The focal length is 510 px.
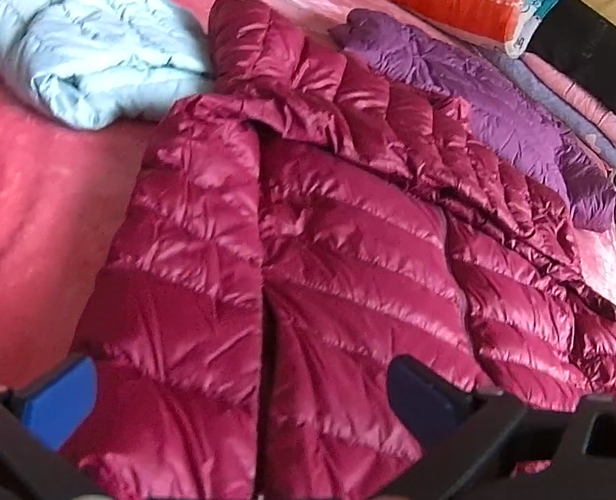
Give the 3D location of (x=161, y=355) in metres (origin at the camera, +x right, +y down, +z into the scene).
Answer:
(-0.057, 0.042, 0.193)

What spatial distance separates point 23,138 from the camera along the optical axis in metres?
0.273

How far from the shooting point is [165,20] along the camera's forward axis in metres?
0.405

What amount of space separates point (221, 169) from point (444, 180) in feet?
0.644

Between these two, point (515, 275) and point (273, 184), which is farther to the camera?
point (515, 275)

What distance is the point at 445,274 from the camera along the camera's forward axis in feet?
1.185

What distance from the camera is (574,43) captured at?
1266 millimetres

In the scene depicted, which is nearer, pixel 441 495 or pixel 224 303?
pixel 441 495

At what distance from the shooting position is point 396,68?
609 mm

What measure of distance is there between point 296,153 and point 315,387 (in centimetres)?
19.9

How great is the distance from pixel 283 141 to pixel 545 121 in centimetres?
56.5

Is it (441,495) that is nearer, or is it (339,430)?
(441,495)

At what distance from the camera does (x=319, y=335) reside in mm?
253

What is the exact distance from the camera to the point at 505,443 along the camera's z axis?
0.265 feet

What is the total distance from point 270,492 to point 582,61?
4.945 feet

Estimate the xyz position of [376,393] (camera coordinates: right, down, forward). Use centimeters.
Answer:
(3.3, 6.7, 23.2)

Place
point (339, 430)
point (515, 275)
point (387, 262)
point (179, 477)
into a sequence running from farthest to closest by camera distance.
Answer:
1. point (515, 275)
2. point (387, 262)
3. point (339, 430)
4. point (179, 477)

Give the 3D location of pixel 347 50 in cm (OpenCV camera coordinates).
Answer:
(5.3, -24.2, 58.7)

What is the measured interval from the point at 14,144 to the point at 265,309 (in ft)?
0.595

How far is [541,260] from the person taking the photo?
451 mm

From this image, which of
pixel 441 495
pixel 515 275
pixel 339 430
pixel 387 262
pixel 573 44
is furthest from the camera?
pixel 573 44

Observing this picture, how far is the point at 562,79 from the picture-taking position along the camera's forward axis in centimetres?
127.7

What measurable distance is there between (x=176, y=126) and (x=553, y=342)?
33.4cm
